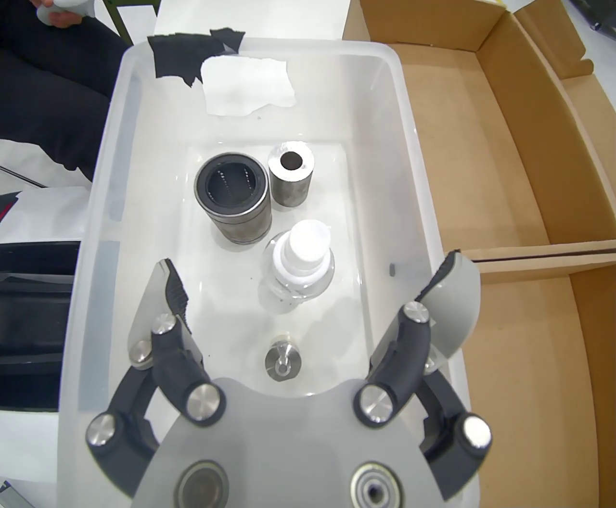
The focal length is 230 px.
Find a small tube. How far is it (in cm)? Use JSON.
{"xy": [291, 182], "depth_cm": 18.5}
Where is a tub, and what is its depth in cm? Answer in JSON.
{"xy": [418, 163], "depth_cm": 14.1}
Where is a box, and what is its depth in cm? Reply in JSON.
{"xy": [481, 144], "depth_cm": 26.5}
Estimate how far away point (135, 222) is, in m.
0.164
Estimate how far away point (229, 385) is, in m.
0.060
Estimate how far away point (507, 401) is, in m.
0.192
